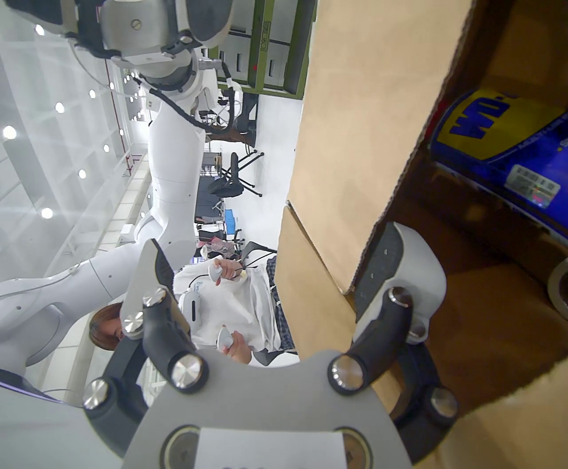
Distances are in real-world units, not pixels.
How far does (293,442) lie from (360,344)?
0.108ft

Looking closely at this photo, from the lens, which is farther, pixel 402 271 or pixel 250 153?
pixel 250 153

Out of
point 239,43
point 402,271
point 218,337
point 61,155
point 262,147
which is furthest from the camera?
point 61,155

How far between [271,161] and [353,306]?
2419mm

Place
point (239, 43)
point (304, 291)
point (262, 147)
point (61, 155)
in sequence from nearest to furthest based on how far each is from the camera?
point (304, 291) → point (239, 43) → point (262, 147) → point (61, 155)

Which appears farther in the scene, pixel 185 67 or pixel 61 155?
pixel 61 155

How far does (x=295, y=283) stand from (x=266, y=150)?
2.550 metres

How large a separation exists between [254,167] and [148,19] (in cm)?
299.1

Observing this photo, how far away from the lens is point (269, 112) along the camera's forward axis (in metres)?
2.405

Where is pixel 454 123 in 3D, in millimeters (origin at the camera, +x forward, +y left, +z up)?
(135, -119, 68)

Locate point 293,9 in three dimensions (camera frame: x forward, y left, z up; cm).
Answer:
(131.5, -10.3, 142.2)

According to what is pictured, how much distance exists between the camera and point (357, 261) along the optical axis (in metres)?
0.110

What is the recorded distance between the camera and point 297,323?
7.68 inches

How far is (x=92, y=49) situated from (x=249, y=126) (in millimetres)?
2949

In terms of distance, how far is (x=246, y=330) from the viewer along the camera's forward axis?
85.6cm

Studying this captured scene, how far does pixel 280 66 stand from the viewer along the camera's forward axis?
1.516m

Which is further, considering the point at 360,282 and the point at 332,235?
the point at 332,235

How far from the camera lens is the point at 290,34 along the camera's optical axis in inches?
55.55

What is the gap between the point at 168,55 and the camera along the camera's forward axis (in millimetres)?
177

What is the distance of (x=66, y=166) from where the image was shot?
13.525ft

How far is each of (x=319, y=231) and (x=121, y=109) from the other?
7435 mm

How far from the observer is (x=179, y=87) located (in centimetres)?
25.5

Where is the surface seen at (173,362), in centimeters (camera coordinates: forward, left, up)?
(6.0, 3.1, -4.1)
